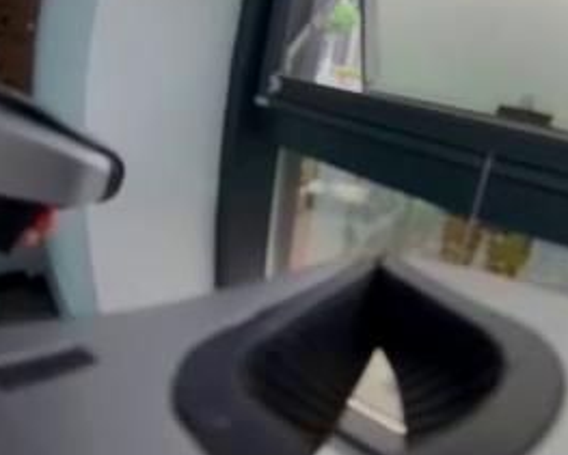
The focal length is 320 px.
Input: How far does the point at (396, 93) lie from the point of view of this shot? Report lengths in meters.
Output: 0.686 meters.
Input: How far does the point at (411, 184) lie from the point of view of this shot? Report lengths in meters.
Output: 0.422 meters.
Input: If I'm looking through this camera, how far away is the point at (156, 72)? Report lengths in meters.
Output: 0.481 meters.
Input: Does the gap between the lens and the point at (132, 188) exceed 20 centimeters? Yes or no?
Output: Yes.
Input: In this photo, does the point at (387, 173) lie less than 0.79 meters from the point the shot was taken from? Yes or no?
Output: Yes.
